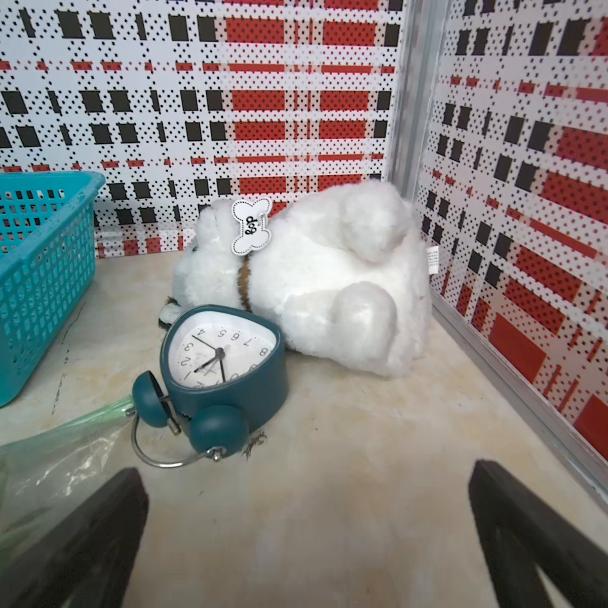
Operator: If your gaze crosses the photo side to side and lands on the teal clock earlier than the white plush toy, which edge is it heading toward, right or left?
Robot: Right.
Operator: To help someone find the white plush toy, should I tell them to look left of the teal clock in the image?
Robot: No.
